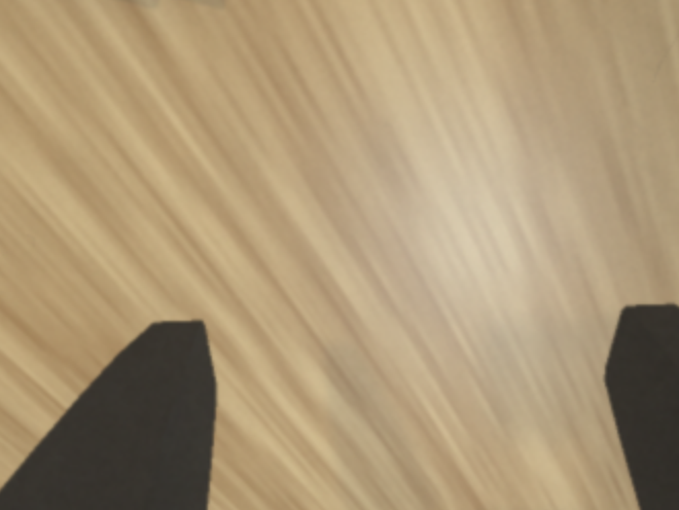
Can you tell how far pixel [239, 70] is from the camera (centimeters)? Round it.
15 centimeters

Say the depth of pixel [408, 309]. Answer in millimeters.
189 millimeters

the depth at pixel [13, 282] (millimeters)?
185 millimeters

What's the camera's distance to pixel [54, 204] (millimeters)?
171 millimeters

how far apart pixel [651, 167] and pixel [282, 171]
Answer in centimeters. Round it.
8 centimeters

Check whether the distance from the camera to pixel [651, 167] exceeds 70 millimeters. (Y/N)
Y

